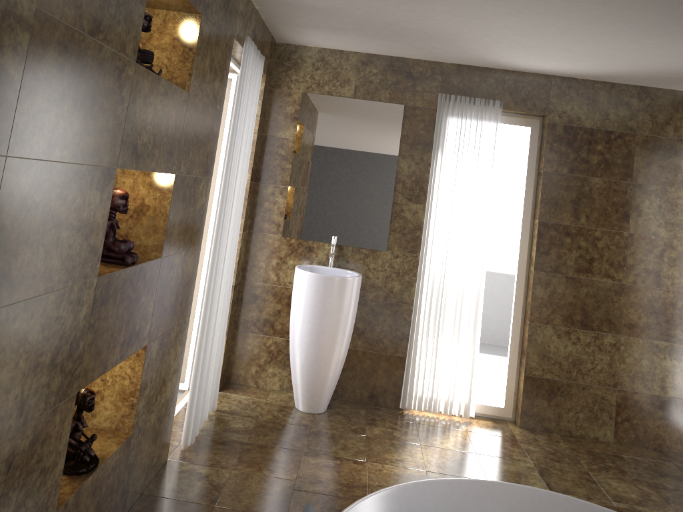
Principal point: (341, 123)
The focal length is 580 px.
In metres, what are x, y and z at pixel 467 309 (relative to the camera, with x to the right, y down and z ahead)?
(0.89, 1.31, 4.08)

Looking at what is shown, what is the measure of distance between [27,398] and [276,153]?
9.23 ft

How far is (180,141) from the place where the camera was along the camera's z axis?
249cm

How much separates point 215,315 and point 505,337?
4328 mm

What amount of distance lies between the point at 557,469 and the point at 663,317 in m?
1.34

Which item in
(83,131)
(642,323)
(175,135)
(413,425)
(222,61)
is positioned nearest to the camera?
(83,131)

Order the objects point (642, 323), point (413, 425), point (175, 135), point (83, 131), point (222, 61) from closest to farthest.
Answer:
point (83, 131)
point (175, 135)
point (222, 61)
point (413, 425)
point (642, 323)

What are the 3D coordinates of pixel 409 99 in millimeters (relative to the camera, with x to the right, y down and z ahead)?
(508, -177, 4282)

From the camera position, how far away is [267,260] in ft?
13.7

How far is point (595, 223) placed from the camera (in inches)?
162

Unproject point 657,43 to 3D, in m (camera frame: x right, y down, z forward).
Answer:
(1.77, -0.45, 3.24)

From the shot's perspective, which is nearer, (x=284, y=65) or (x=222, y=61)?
(x=222, y=61)

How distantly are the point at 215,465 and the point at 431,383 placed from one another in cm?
166

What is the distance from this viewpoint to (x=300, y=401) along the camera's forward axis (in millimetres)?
3747

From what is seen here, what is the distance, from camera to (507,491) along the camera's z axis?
8.75ft

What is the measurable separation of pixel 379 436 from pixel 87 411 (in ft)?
6.75

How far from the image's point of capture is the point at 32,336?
1523mm

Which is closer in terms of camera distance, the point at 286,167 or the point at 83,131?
the point at 83,131

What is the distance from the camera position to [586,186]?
13.6 feet

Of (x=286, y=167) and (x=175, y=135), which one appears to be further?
(x=286, y=167)

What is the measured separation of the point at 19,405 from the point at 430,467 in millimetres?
2469

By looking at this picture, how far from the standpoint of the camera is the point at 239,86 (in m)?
3.27

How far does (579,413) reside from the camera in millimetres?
3966
